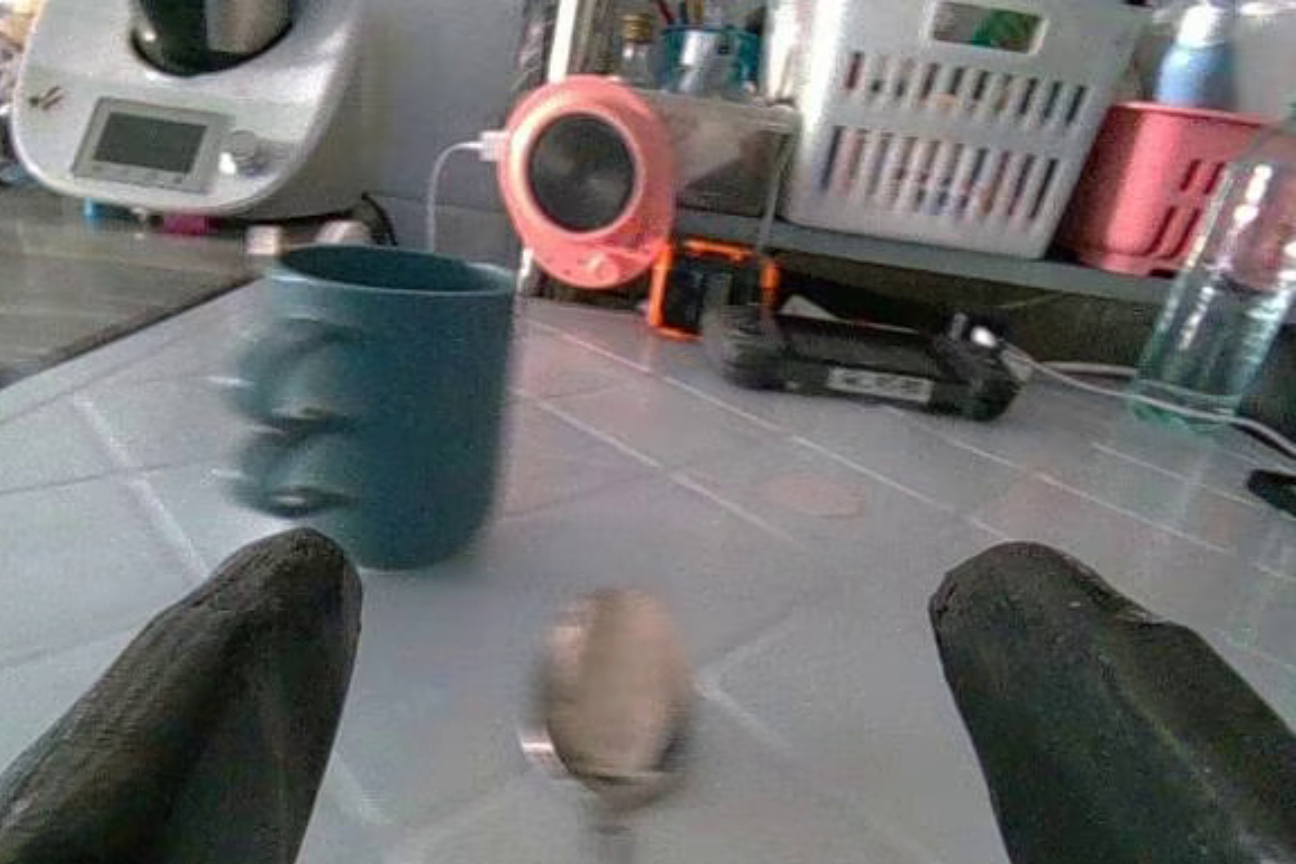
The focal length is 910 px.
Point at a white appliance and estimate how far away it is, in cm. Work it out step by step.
Location: (196, 102)
Endpoints: (14, 109), (362, 109)
Span in the image = 362 - 14 = 348 px
Actual span: about 30.0 cm
Depth = focal length * actual span / span in the image = 910 * 30.0 / 348 = 78.4 cm
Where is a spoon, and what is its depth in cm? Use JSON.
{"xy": [612, 696], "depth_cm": 22.2}
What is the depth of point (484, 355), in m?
0.260
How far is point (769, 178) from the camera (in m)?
0.724
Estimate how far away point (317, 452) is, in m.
0.266
